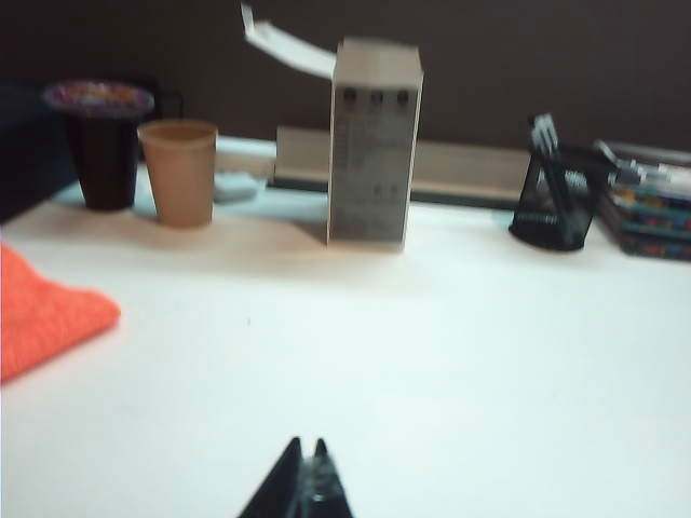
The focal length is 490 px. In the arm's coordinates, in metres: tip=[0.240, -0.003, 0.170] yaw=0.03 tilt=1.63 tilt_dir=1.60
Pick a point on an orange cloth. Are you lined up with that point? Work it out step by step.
Orange cloth: at (42, 318)
Where the gripper would land, going straight down: below the picture
Error right in the picture ≈ -0.191 m
Error up in the picture ≈ 0.207 m
Picture right, in the arm's axes = (cos(yaw), sin(yaw)) = (cos(0.03), sin(0.03)) = (1.000, 0.030)
Picture up, in the arm's axes = (-sin(yaw), cos(yaw)) = (-0.030, 1.000)
Move = error right * picture right + error up * picture up = -0.191 * (1.000, 0.030) + 0.207 * (-0.030, 1.000) = (-0.197, 0.201) m
Goal = tip + move = (0.240, -0.003) + (-0.197, 0.201) = (0.043, 0.198) m
Length of the move = sqrt((-0.197)^2 + 0.201^2) = 0.281 m
Lined up (within 0.02 m)? 0.281 >= 0.02, so no
